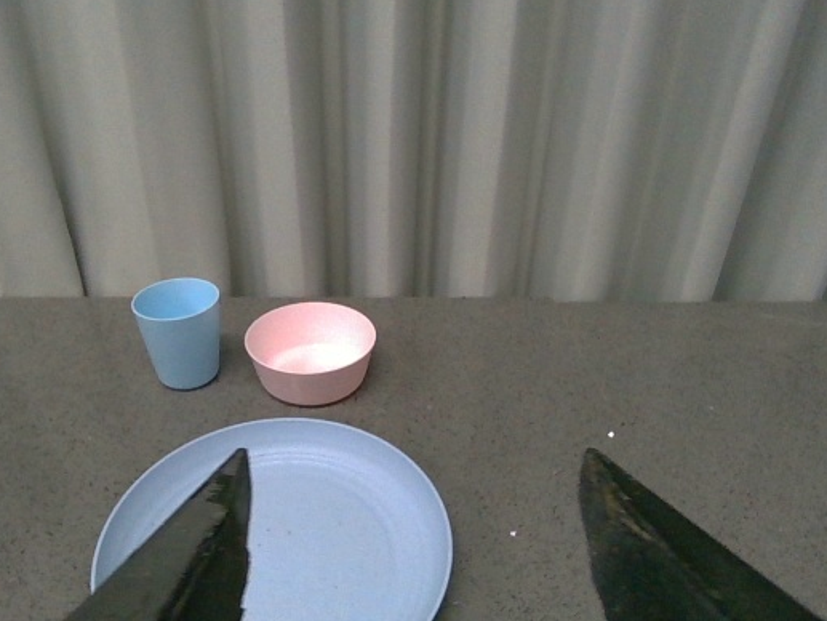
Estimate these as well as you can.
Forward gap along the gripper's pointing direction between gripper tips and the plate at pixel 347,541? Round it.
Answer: About 8 inches
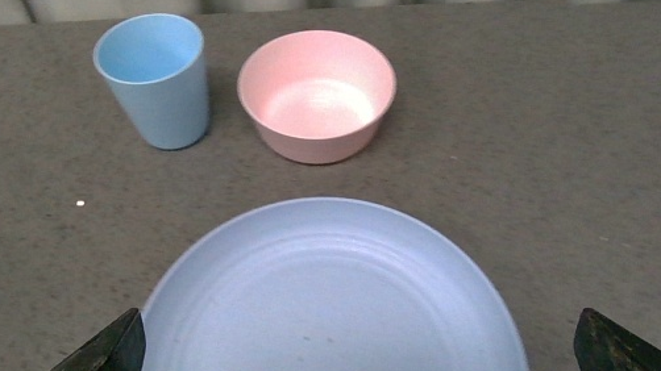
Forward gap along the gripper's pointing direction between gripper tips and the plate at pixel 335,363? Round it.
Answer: About 6 inches
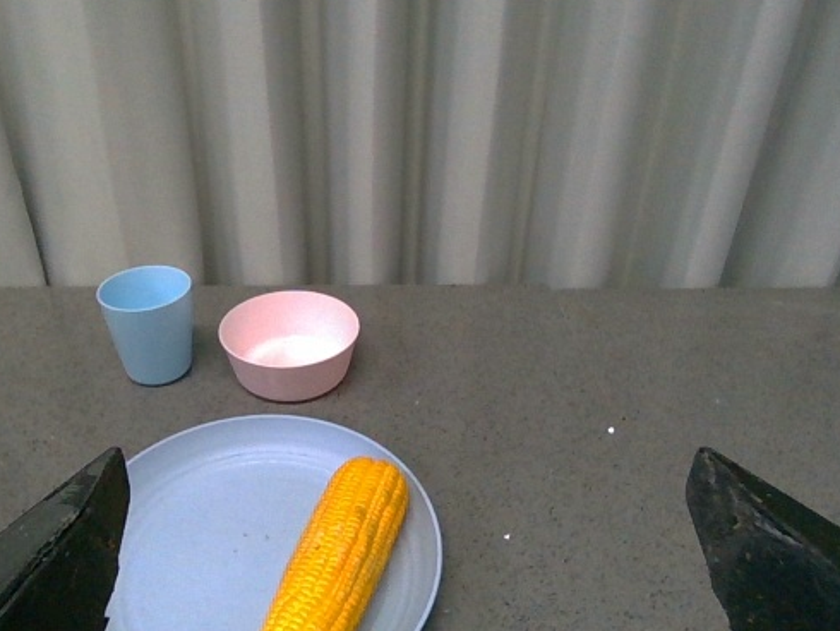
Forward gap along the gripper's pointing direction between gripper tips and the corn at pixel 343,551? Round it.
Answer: About 7 inches
